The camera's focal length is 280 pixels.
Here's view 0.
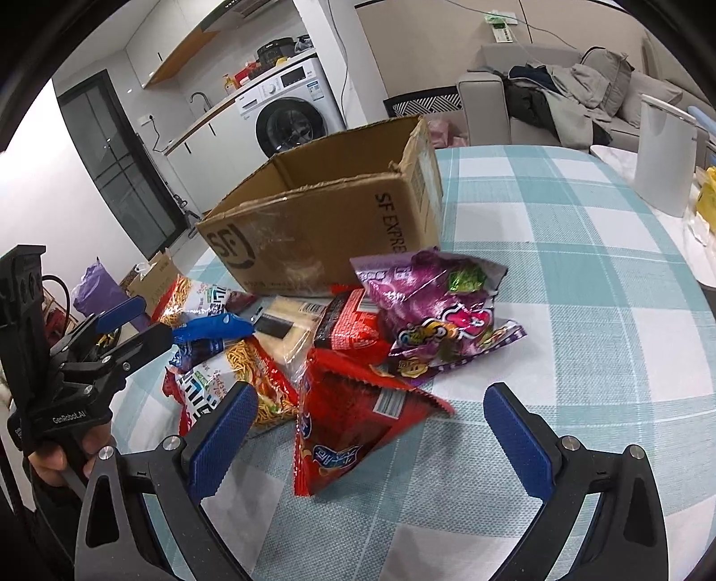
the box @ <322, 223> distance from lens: 17.9 cm
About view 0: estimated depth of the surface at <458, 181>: 33.4 cm
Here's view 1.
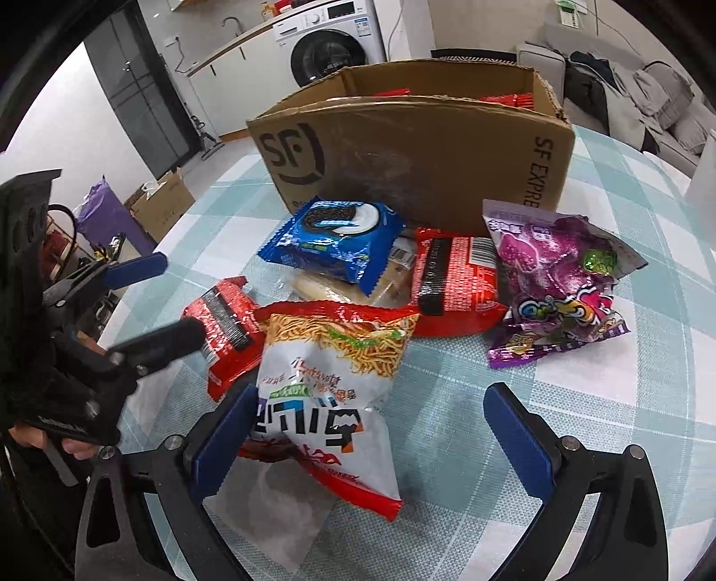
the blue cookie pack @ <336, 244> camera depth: 14.4 cm
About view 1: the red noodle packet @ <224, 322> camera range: 13.7 cm
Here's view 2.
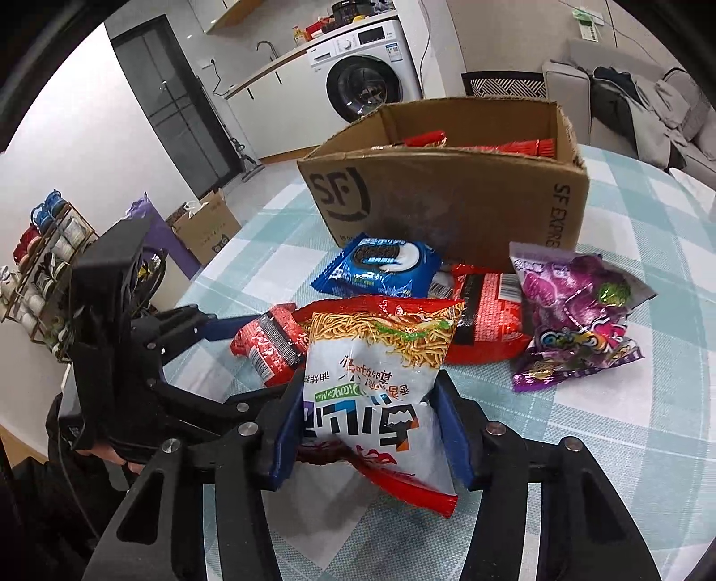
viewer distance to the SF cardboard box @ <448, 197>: 15.2 cm
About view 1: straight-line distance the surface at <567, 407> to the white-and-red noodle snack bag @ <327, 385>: 12.6 cm
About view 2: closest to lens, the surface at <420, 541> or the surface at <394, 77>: The surface at <420, 541>
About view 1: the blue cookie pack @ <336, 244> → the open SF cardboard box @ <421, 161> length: 6.6 cm
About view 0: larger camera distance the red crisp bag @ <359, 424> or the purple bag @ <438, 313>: The purple bag
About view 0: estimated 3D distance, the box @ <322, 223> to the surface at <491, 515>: 20.7 cm
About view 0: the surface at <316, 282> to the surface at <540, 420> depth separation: 16.4 cm
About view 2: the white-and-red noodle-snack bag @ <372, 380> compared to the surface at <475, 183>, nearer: The white-and-red noodle-snack bag @ <372, 380>
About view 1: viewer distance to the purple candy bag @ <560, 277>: 10.4 cm
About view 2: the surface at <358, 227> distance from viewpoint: 22.1 cm
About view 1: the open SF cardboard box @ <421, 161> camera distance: 13.2 cm
